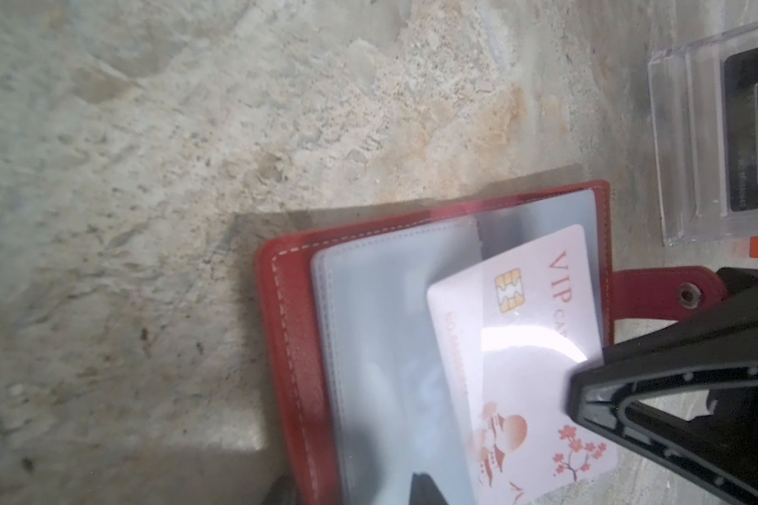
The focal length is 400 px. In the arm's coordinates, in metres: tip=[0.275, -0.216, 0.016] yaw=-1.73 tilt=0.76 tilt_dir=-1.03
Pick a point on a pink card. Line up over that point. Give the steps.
Pink card: at (521, 380)
Where the gripper would land: (333, 483)
Error right in the image ≈ 0.071 m
Error up in the image ≈ 0.013 m
Image right, in the arm's axes = (cos(yaw), sin(yaw)) = (cos(-1.73), sin(-1.73)) = (-0.159, -0.987)
Image up, in the arm's axes = (-sin(yaw), cos(yaw)) = (0.987, -0.159)
Move = error right × image right + error up × image up = 0.071 × (-0.159, -0.987) + 0.013 × (0.987, -0.159) = (0.002, -0.072) m
New position = tip + move = (0.275, -0.216) + (0.002, -0.072) = (0.277, -0.288) m
Length of the move = √(0.002² + (-0.072)²) = 0.072 m
Lined up before moving (within 0.02 m)? 0.072 ≥ 0.02, so no
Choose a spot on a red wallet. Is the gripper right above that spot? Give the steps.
Red wallet: at (290, 380)
Where the gripper would land: (333, 483)
Error right in the image ≈ -0.012 m
Error up in the image ≈ 0.025 m
Image right, in the arm's axes = (cos(yaw), sin(yaw)) = (cos(-1.73), sin(-1.73)) = (-0.159, -0.987)
Image up, in the arm's axes = (-sin(yaw), cos(yaw)) = (0.987, -0.159)
Move = error right × image right + error up × image up = -0.012 × (-0.159, -0.987) + 0.025 × (0.987, -0.159) = (0.027, 0.008) m
New position = tip + move = (0.275, -0.216) + (0.027, 0.008) = (0.302, -0.208) m
Length of the move = √(0.027² + 0.008²) = 0.028 m
Lined up (within 0.02 m)? 0.028 ≥ 0.02, so no
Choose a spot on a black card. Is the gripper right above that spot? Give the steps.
Black card: at (757, 144)
Where the gripper would land: (333, 483)
Error right in the image ≈ 0.269 m
Error up in the image ≈ 0.114 m
Image right, in the arm's axes = (cos(yaw), sin(yaw)) = (cos(-1.73), sin(-1.73)) = (-0.159, -0.987)
Image up, in the arm's axes = (-sin(yaw), cos(yaw)) = (0.987, -0.159)
Move = error right × image right + error up × image up = 0.269 × (-0.159, -0.987) + 0.114 × (0.987, -0.159) = (0.070, -0.284) m
New position = tip + move = (0.275, -0.216) + (0.070, -0.284) = (0.345, -0.500) m
Length of the move = √(0.070² + (-0.284)²) = 0.292 m
Lined up (within 0.02 m)? 0.292 ≥ 0.02, so no
